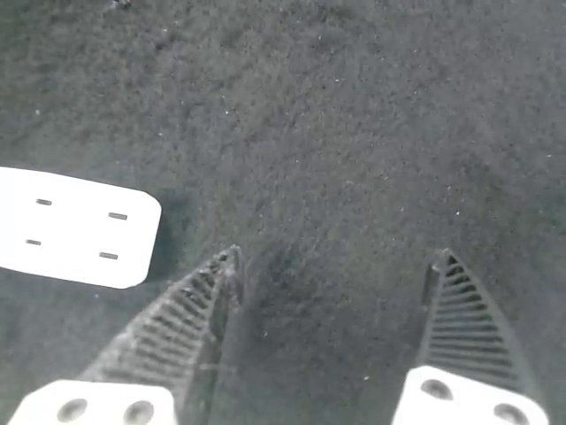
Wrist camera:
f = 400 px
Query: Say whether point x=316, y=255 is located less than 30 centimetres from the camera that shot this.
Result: yes
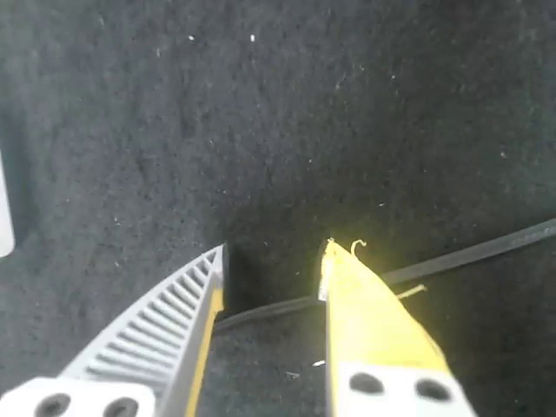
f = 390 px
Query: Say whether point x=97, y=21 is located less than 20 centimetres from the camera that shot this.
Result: yes
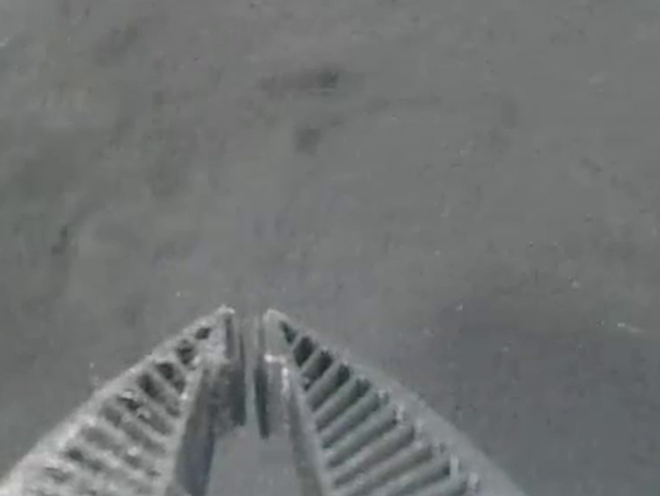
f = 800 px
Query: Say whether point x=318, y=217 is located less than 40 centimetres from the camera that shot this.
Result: yes
